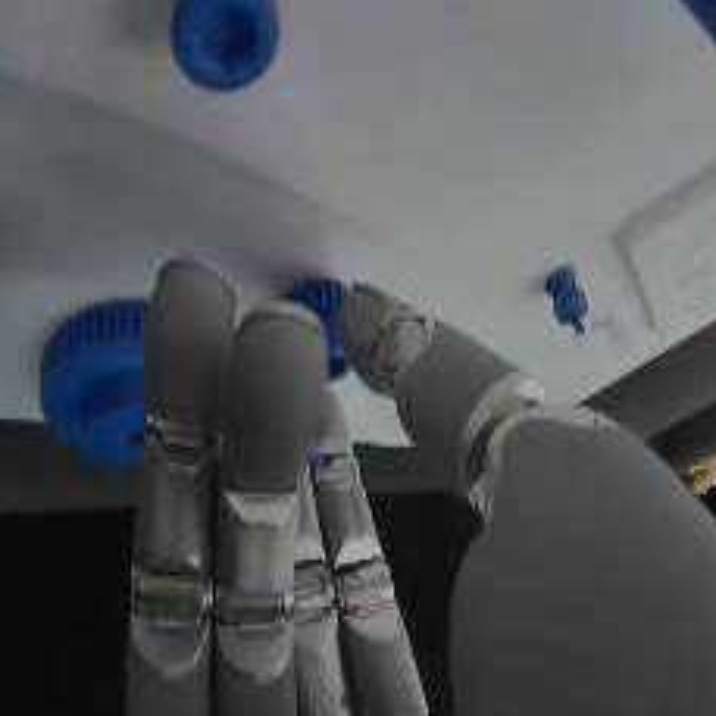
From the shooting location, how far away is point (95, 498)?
20.7 centimetres

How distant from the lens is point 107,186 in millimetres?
86

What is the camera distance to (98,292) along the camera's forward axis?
10.7cm

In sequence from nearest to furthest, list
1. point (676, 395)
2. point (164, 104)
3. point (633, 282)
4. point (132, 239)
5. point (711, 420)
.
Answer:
point (164, 104) → point (132, 239) → point (633, 282) → point (676, 395) → point (711, 420)

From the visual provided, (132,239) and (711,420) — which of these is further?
(711,420)

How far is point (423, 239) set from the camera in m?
0.127

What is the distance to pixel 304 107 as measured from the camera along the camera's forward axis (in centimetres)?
8.5

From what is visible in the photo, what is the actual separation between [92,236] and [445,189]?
8.9 cm

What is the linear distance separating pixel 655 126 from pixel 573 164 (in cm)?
2.7

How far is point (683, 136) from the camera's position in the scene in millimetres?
103

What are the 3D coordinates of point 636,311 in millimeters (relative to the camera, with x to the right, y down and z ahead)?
(143, -27, 193)

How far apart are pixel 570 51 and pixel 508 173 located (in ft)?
0.109

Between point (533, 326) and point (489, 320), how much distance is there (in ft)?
0.091

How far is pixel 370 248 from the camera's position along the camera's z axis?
12.6 cm

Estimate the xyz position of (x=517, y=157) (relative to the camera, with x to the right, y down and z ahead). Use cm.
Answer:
(4.1, -4.5, 10.8)

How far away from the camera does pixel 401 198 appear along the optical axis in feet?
0.367

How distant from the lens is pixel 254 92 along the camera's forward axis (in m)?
0.079

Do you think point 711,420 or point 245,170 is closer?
point 245,170

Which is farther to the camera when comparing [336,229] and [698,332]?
[698,332]

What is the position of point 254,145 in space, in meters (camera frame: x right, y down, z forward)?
(-0.022, -0.037, 0.089)

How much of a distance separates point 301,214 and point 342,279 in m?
0.028

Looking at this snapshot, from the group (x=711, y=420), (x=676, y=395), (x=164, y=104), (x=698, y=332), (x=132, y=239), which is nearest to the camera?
(x=164, y=104)

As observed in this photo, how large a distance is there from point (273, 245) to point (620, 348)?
0.211 m
